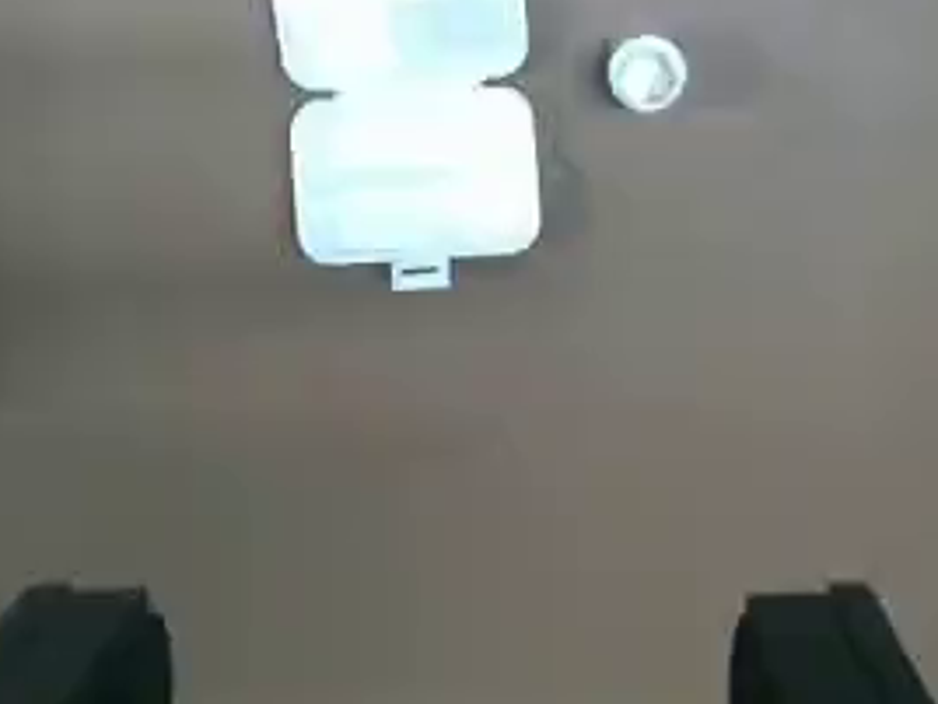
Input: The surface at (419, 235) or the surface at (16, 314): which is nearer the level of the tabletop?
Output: The surface at (16, 314) is lower.
